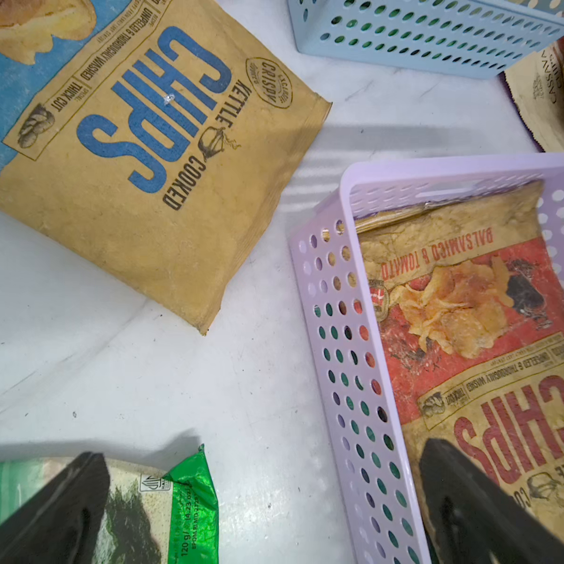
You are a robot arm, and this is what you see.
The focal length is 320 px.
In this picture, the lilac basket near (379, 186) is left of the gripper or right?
right
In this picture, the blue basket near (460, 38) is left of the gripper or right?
right
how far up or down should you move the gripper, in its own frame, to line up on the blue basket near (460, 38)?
14.4cm up
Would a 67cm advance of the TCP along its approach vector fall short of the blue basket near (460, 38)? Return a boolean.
false
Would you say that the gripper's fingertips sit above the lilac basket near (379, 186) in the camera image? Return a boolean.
false
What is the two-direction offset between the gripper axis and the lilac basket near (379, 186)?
8.0cm to the right, 5.1cm up
